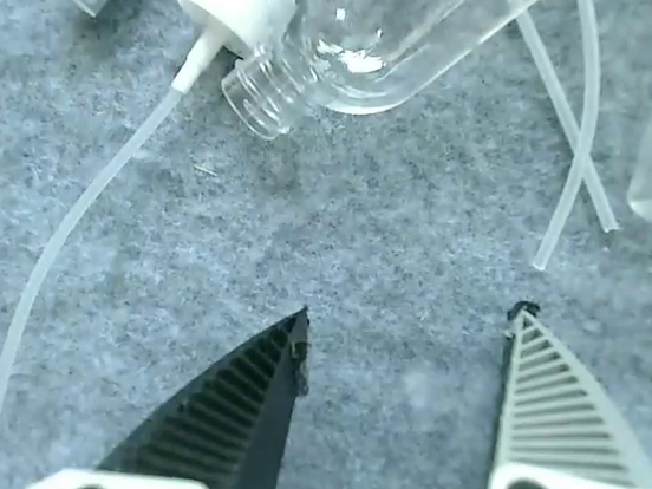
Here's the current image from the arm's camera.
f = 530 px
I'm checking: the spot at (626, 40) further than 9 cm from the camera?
Yes.
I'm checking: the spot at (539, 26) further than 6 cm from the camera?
Yes.
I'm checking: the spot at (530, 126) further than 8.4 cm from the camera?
Yes.
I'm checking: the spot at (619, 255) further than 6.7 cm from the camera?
Yes.
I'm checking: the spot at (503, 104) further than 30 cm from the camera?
No.
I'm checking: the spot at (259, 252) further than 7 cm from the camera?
Yes.
